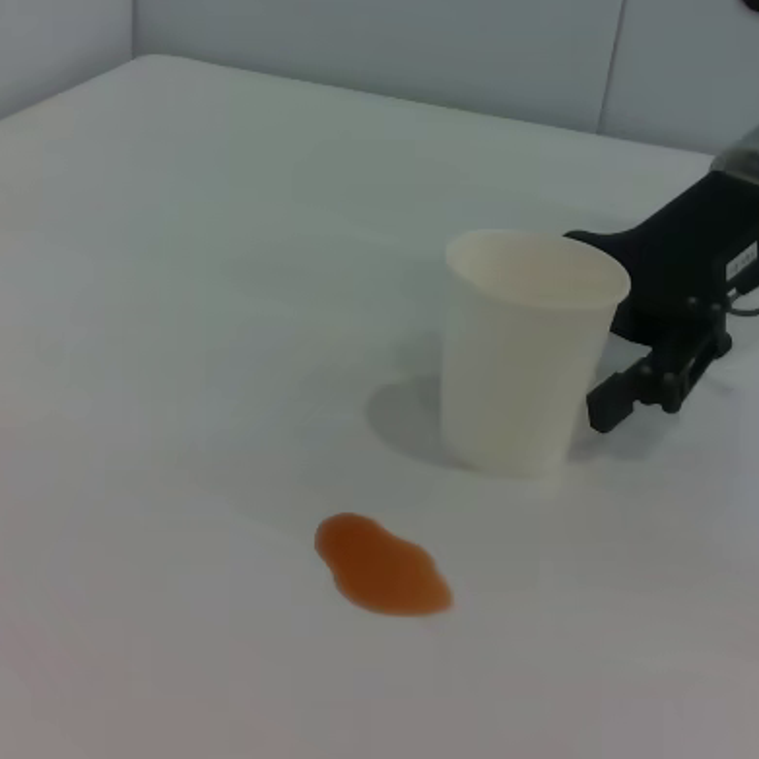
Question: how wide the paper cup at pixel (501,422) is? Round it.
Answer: roughly 6 centimetres

